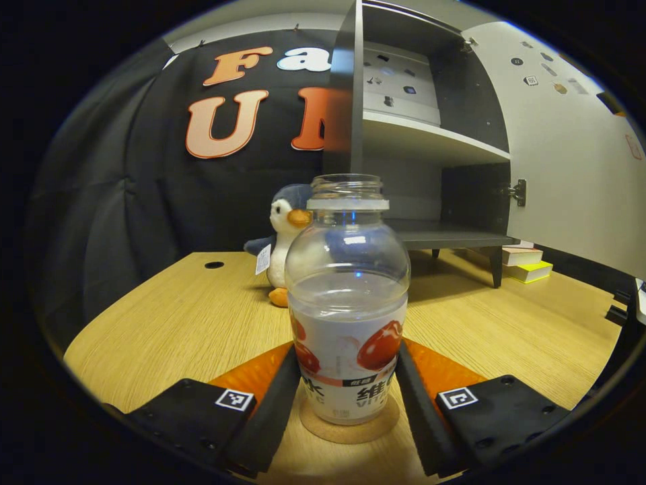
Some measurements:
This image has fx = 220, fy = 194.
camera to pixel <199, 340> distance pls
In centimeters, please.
Approx. 24.1 centimeters
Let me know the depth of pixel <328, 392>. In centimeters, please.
Approx. 9.7 centimeters
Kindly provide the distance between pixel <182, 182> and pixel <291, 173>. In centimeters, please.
Approx. 40.8 centimeters
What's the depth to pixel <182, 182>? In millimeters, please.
Approx. 634 millimeters
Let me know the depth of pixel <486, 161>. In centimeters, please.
Approx. 35.1 centimeters
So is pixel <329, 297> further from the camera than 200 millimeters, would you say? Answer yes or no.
No
